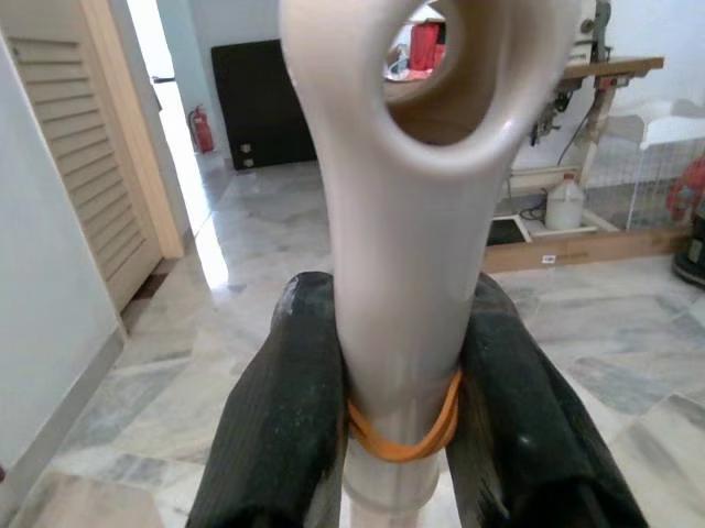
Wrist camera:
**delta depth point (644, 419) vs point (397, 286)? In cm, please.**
100.9 centimetres

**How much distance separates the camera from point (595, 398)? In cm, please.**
113.9 centimetres

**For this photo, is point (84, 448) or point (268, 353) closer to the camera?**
point (268, 353)

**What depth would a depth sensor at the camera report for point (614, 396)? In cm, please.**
114.1 centimetres

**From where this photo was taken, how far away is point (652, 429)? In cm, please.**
104.2 centimetres

